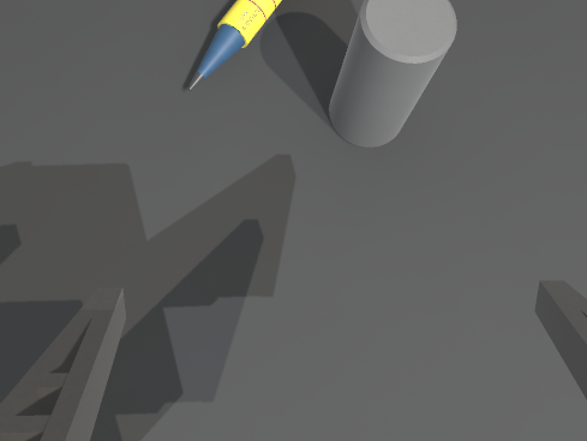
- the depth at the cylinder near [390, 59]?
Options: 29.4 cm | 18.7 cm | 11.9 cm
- 18.7 cm
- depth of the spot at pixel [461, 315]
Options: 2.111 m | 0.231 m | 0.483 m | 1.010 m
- 0.231 m
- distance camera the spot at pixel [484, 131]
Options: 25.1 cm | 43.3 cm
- 25.1 cm
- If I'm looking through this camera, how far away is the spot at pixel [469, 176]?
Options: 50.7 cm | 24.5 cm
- 24.5 cm
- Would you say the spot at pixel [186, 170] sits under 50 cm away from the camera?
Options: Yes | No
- Yes
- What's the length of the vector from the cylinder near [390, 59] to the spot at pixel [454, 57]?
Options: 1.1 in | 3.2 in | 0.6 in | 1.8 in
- 3.2 in
